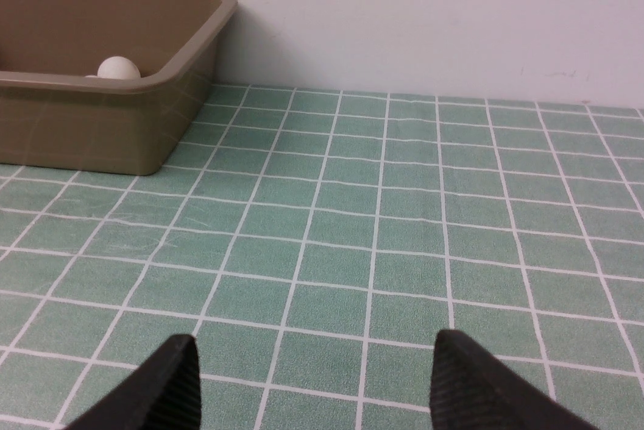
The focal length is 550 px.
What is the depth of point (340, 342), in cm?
31.0
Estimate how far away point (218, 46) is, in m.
0.572
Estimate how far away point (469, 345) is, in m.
0.107
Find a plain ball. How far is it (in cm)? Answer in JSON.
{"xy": [117, 68], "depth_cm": 52.8}
